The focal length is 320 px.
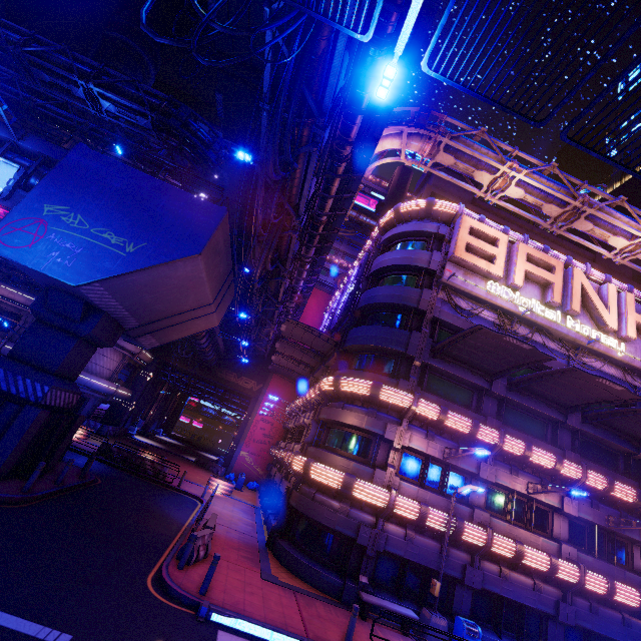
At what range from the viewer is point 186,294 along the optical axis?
17.2 meters

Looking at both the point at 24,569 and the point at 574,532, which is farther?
the point at 574,532

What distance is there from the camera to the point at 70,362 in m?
15.0

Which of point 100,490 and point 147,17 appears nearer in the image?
point 100,490

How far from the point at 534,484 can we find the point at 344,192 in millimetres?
18493

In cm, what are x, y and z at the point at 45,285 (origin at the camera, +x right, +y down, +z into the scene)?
(-1272, -160, 1483)

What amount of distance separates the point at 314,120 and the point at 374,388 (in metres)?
12.2

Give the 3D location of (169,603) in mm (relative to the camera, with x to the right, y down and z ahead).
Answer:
(-4288, 8049, 9117)

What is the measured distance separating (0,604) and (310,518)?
11.4 metres

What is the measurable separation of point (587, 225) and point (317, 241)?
17.6 m

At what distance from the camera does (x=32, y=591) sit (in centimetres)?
749

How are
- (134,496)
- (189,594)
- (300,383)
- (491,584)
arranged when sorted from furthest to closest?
(300,383) → (134,496) → (491,584) → (189,594)

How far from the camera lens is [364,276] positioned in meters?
23.7

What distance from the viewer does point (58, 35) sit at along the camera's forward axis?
133ft

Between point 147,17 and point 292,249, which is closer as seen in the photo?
point 292,249

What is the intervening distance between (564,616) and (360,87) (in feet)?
82.5

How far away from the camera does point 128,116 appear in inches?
931

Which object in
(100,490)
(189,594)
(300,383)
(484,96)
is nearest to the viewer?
(484,96)

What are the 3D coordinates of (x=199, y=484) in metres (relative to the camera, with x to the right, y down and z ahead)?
(-9.87, 13.39, 26.20)

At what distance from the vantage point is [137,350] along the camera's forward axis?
34188 mm

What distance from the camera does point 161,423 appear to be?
2032 inches

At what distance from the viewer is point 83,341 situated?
15289mm

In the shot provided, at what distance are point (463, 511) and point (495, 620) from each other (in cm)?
481
